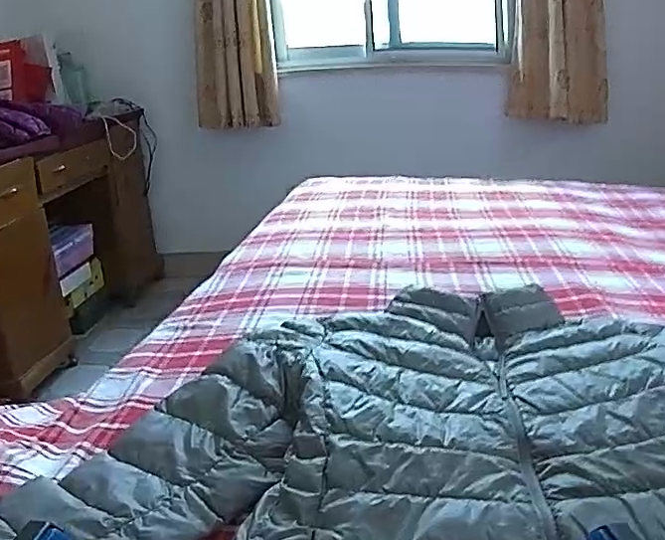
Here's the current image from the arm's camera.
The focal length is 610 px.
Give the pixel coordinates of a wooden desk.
1,253
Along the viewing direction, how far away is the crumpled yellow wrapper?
I don't see a crumpled yellow wrapper.
